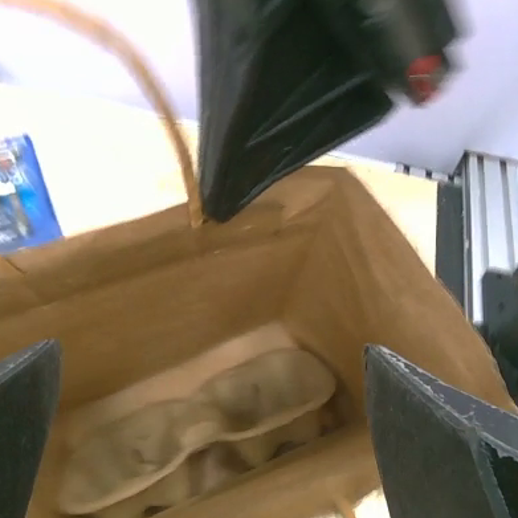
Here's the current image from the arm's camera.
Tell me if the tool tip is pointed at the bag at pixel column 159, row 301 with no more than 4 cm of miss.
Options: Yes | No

No

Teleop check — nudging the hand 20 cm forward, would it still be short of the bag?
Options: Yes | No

No

